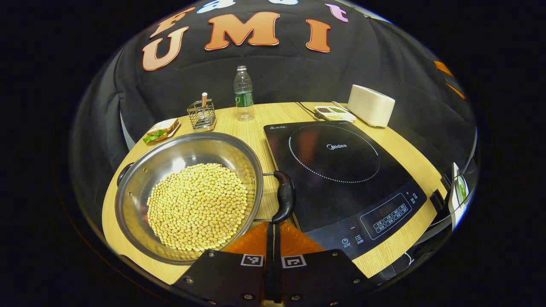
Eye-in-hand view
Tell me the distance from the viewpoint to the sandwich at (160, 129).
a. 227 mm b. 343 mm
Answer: b
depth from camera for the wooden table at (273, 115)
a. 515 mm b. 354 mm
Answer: a
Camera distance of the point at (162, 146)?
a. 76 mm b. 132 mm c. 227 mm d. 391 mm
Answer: c
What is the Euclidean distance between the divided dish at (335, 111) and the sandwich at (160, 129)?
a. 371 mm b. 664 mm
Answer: b
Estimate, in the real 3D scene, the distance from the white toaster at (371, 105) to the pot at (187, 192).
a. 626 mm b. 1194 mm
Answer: a
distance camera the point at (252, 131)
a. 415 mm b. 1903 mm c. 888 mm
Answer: a
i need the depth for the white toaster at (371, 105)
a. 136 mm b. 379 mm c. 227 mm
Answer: b
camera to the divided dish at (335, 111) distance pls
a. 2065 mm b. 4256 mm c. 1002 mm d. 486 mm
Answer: d
